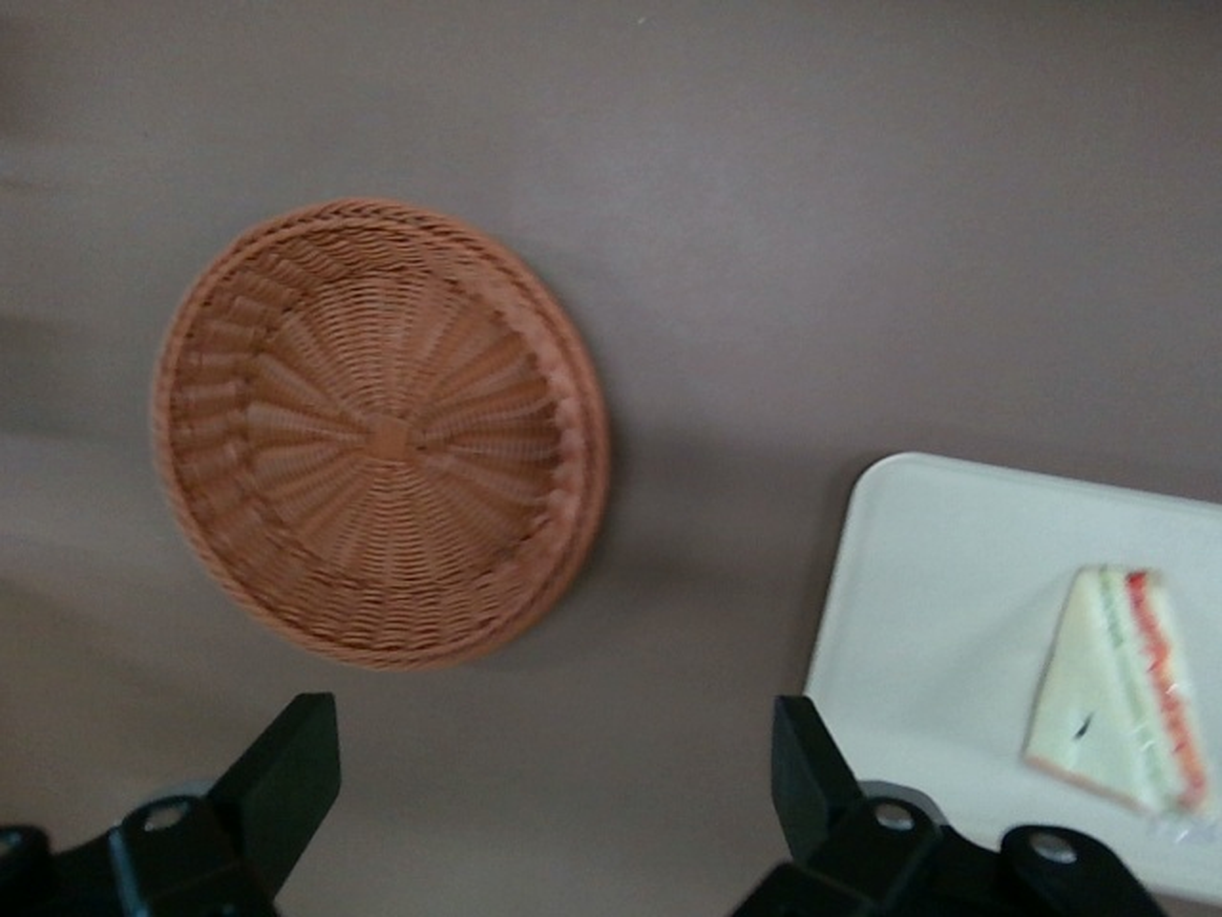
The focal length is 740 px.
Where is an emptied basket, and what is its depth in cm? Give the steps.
Location: (379, 419)
Opposite edges: (212, 265), (551, 604)
Span in pixels = √((551 − 212)² + (604 − 265)²) = 479 px
Real span ≈ 29.1 cm
Depth = focal length × real span ÷ span in pixels = 740 × 29.1 ÷ 479 = 45.0 cm
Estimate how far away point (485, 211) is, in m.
0.47
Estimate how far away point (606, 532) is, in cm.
50.2
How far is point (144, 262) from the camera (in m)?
0.50
